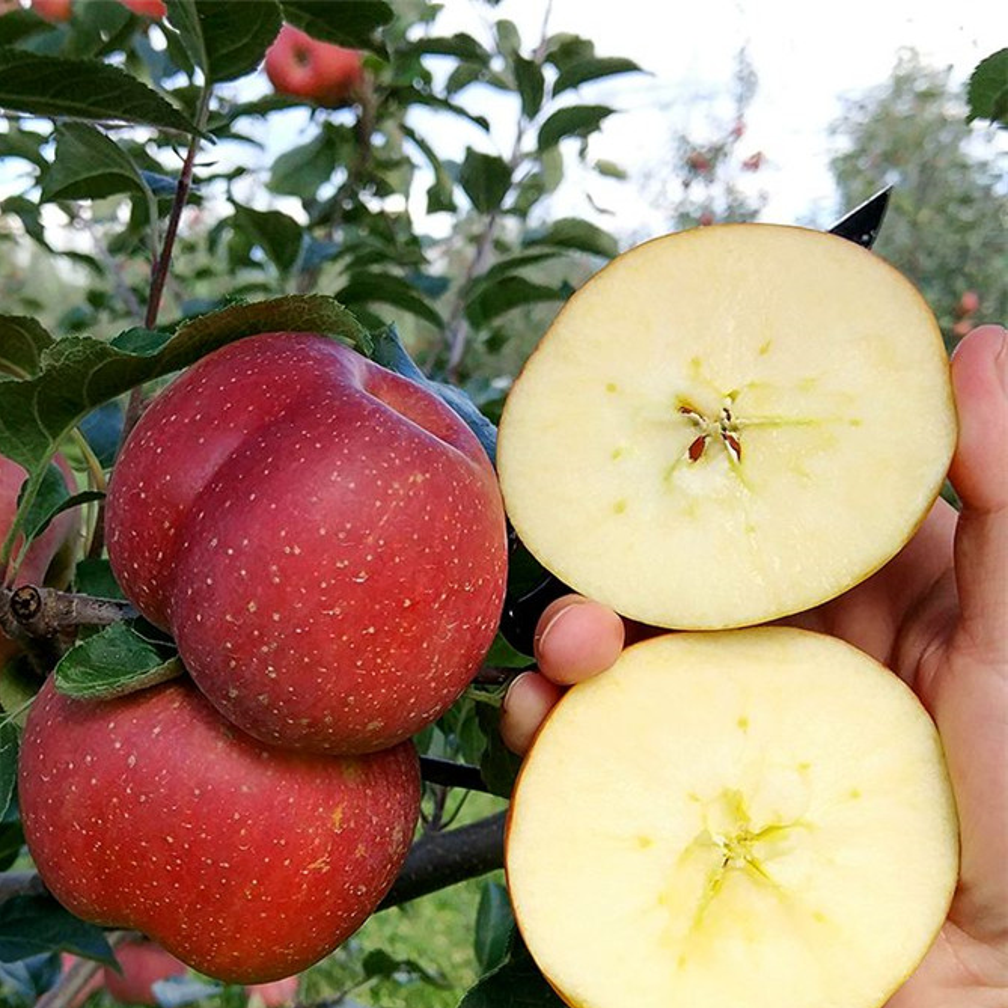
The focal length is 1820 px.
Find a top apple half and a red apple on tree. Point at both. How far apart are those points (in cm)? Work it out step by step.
Top apple half: at (728, 428), depth ≈ 35.8 cm
Red apple on tree: at (311, 541), depth ≈ 31.0 cm
Offset in the image plane ≈ 8.2 cm
Depth offset = 35.8 - 31.0 = 4.8 cm
Total distance = √(offset in the image plane² + depth offset²) = √(8.2² + 4.8²) = 9.5 cm
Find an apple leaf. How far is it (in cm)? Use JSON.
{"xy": [127, 368], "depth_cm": 33.7}
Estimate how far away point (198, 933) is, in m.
0.338
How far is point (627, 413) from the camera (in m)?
0.357
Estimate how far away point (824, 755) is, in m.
0.345
